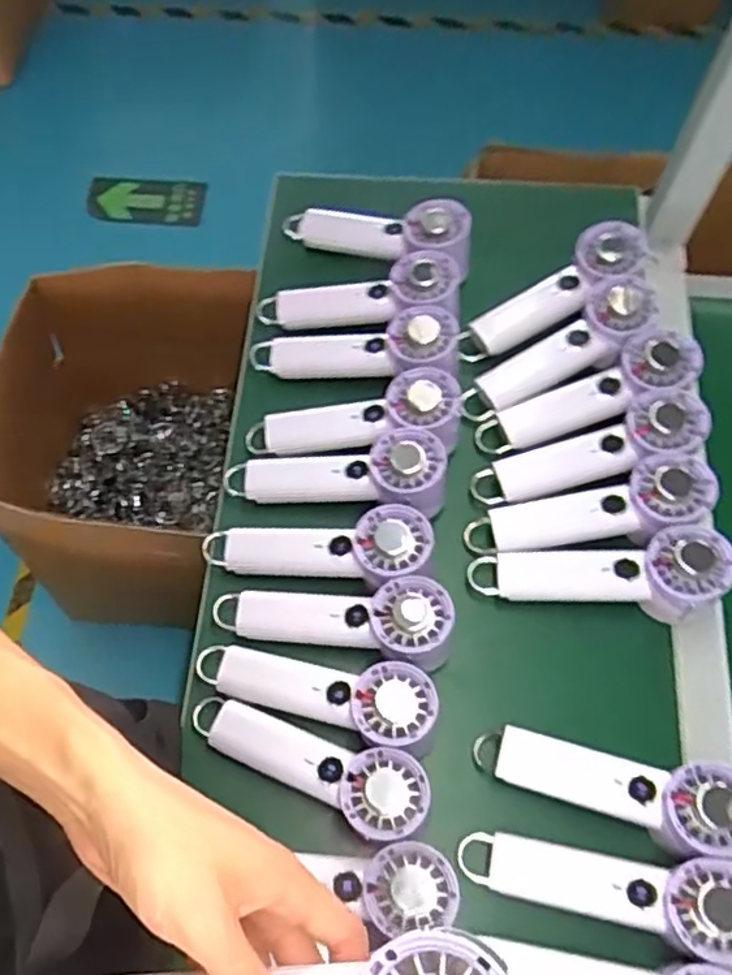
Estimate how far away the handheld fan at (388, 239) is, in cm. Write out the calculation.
Edge pixels: (283, 222), (468, 258)
Physical size: about 19.5 cm
Apparent size = sqrt((468 - 283)^2 + (258 - 222)^2) = 188 px
Focal length: about 770 px
Depth = focal length * physical size / apparent size = 770 * 19.5 / 188 = 79.9 cm
